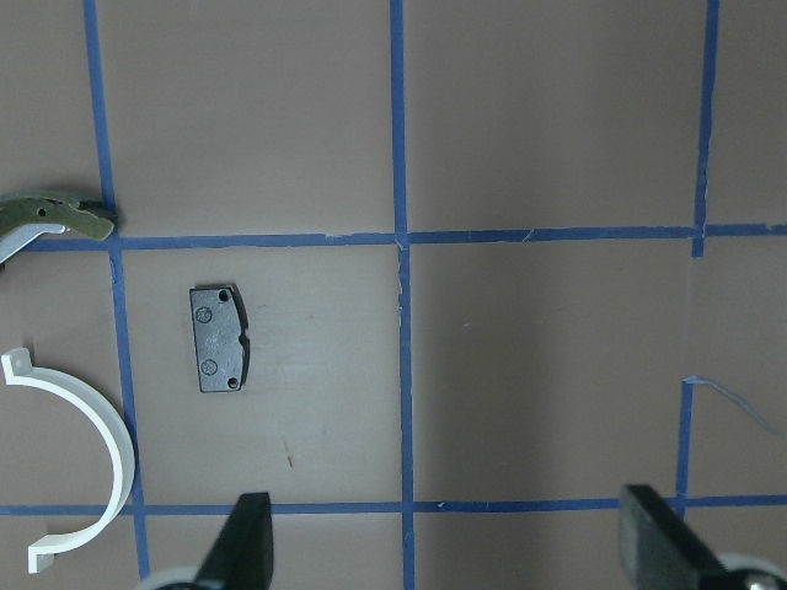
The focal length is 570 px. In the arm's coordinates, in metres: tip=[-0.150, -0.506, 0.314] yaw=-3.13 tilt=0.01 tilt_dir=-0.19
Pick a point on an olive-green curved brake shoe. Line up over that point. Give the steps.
Olive-green curved brake shoe: pixel (31, 214)
Where the gripper would land: (417, 322)
Offset right in the image ~ -0.304 m
Offset up in the image ~ 0.096 m
Image right, in the arm's axes = (cos(yaw), sin(yaw)) = (cos(-3.13), sin(-3.13)) = (-1.000, -0.012)
Image up, in the arm's axes = (-sin(yaw), cos(yaw)) = (0.012, -1.000)
Move = offset right * image right + offset up * image up = -0.304 * (-1.000, -0.012) + 0.096 * (0.012, -1.000) = (0.305, -0.092) m
Target = tip + move = (-0.150, -0.506) + (0.305, -0.092) = (0.155, -0.598) m
Length of the move = sqrt(0.305**2 + (-0.092)**2) = 0.319 m
Lined up before moving (within 0.02 m)? 0.319 >= 0.02, so no
